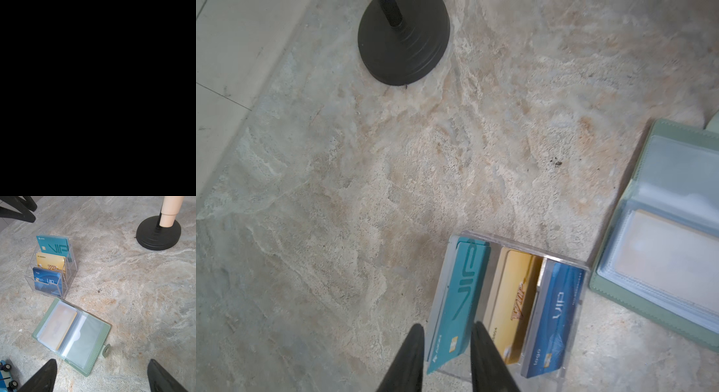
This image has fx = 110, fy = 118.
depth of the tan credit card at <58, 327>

25.4cm.

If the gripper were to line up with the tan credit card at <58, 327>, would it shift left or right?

Should be left.

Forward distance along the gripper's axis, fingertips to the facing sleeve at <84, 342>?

That'd be 11.5cm.

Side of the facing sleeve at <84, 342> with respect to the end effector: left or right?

Should be left.

